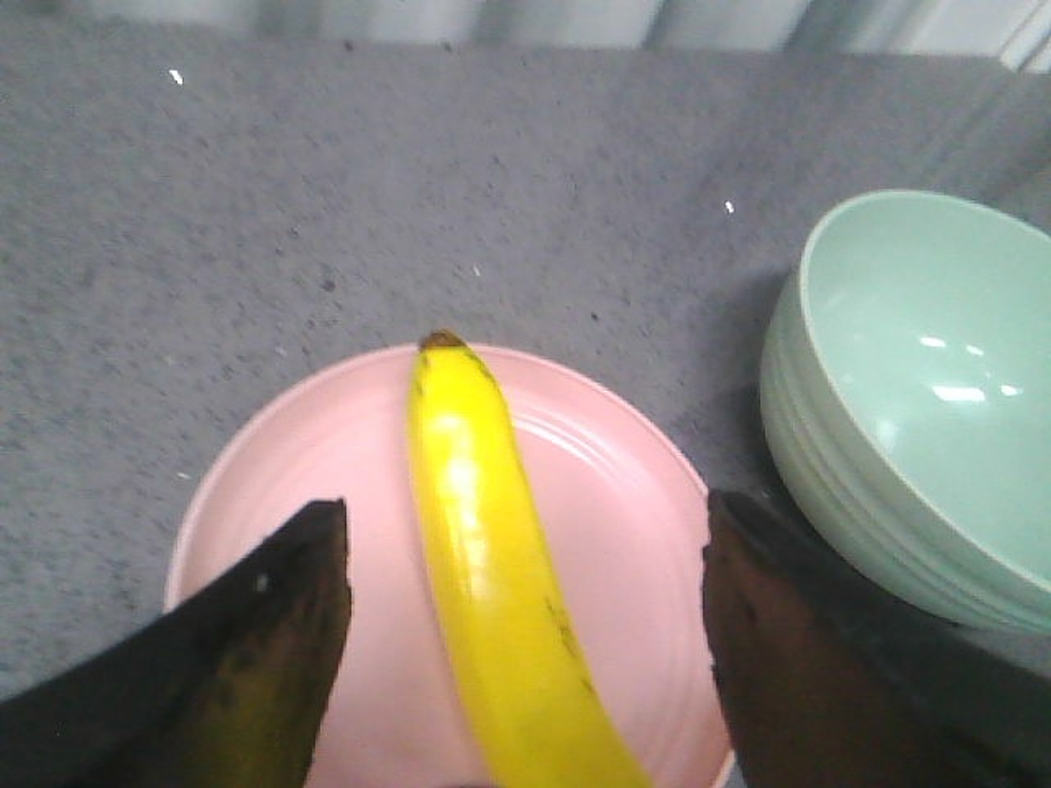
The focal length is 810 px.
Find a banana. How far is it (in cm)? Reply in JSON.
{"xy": [495, 575], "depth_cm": 23.2}
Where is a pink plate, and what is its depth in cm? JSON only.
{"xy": [633, 494], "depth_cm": 32.2}
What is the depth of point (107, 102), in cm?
38.1
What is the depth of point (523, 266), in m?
0.399
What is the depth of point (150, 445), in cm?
29.1
